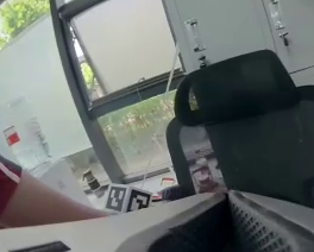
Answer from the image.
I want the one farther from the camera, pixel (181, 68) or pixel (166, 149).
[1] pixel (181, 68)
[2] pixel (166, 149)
[2] pixel (166, 149)
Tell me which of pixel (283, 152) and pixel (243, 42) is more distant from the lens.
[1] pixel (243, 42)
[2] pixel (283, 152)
[1] pixel (243, 42)
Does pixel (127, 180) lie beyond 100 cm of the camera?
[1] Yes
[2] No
[1] Yes
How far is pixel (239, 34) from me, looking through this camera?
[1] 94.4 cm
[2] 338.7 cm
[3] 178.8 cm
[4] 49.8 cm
[4] 49.8 cm
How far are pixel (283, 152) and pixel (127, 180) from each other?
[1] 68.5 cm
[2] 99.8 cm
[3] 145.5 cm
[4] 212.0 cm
[3] 145.5 cm
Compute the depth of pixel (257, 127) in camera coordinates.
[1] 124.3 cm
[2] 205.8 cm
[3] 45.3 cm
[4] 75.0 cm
[3] 45.3 cm
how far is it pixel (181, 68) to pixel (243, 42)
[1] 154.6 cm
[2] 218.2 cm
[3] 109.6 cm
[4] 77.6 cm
[4] 77.6 cm
